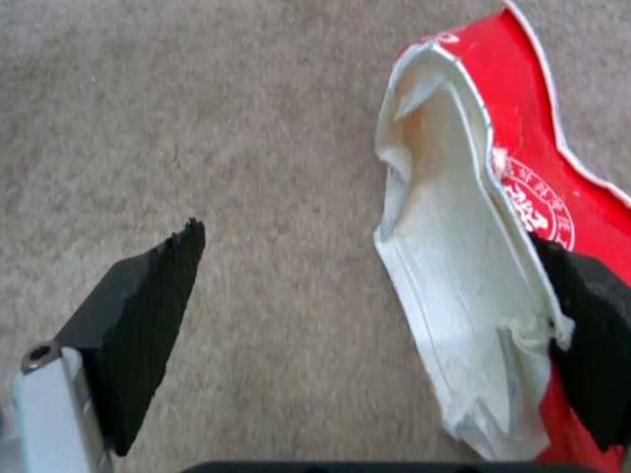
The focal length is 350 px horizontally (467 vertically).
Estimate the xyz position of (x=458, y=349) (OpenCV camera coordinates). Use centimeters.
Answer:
(5.1, 3.0, 12.3)

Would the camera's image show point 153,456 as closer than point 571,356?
No

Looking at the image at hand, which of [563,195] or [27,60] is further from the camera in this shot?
[27,60]

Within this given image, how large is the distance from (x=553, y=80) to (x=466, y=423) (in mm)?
138

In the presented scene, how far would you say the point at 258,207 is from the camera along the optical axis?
0.557ft

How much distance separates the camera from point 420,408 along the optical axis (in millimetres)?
122

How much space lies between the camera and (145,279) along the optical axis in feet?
0.297

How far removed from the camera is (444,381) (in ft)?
0.405

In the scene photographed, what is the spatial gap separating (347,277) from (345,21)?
13.2 centimetres

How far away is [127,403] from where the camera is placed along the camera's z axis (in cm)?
7.9

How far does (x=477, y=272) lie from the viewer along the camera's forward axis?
0.379 ft

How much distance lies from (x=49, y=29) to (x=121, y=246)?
185 mm

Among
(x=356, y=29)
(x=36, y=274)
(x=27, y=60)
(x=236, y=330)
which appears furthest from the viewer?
(x=27, y=60)

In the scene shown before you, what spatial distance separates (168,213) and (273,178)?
55 mm

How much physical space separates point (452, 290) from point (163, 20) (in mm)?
237

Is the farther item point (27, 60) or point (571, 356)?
point (27, 60)

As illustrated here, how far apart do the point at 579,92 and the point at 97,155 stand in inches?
10.12

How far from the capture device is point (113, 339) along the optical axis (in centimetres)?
7.5

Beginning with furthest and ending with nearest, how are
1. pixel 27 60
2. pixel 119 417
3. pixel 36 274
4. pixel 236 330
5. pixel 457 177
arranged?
pixel 27 60
pixel 36 274
pixel 236 330
pixel 457 177
pixel 119 417

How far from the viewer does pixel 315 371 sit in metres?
0.134

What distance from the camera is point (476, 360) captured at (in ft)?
0.379

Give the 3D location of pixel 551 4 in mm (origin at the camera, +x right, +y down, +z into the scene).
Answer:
(132, -98, 192)

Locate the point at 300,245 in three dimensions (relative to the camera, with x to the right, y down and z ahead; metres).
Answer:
(-0.007, 0.003, 0.158)
